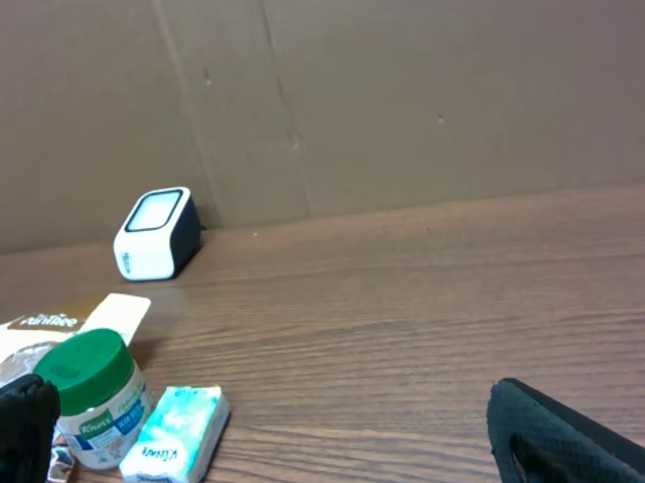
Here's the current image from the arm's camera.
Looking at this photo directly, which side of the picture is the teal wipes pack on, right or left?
left
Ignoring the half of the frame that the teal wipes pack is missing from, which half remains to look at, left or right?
left
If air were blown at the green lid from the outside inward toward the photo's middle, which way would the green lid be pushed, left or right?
right
